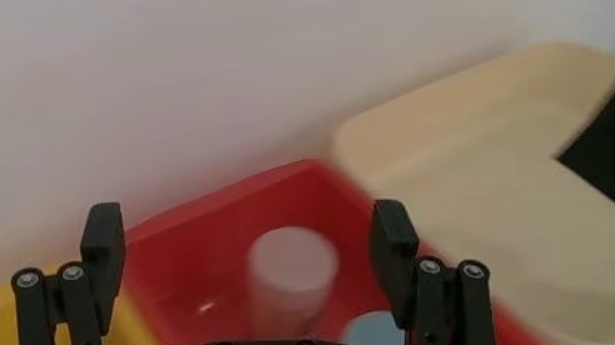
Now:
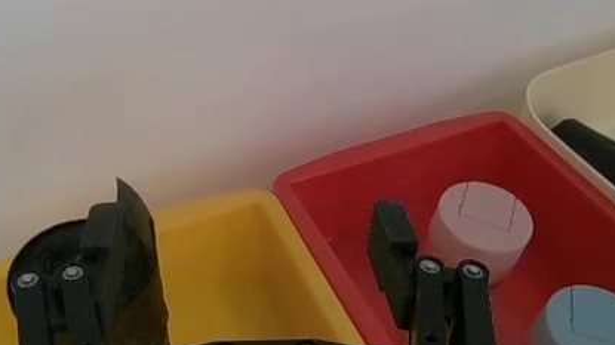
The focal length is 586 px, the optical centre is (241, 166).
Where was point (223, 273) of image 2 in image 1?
out of view
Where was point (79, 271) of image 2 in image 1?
on the gripper
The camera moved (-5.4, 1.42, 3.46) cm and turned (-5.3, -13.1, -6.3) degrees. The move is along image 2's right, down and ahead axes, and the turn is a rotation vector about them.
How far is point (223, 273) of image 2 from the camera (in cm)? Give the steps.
Same point in image 1: out of view, so can't triangulate
Depth by eye: about 37.0 cm
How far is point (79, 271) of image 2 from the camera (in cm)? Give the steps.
Same point in image 1: it moves with the camera, so can't triangulate
Depth by eye: about 15.1 cm
